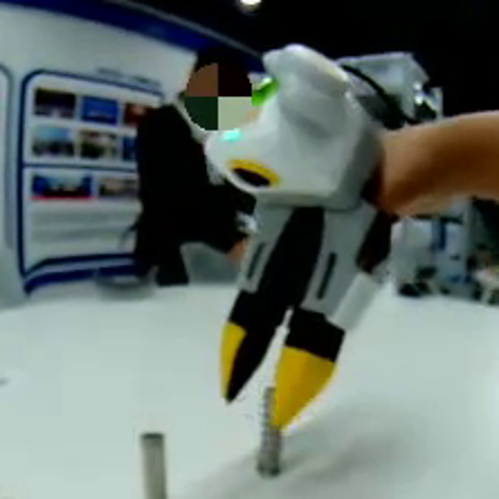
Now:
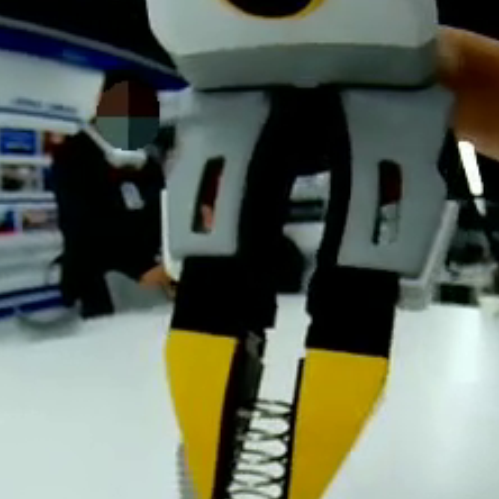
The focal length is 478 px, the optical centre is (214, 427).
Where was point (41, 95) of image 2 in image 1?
[125, 67]
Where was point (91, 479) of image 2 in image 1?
[169, 423]
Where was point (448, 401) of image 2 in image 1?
out of view
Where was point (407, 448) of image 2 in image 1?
[468, 429]
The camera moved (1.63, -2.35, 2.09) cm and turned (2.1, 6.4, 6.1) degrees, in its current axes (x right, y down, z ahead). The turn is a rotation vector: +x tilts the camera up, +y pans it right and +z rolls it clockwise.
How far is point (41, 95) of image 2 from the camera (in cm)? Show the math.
Same point in image 1: (125, 67)
Lens distortion: too large to triangulate
Estimated depth ≈ 200.8 cm
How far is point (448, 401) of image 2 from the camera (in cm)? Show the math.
Same point in image 1: out of view, so can't triangulate
Estimated depth ≈ 51.3 cm
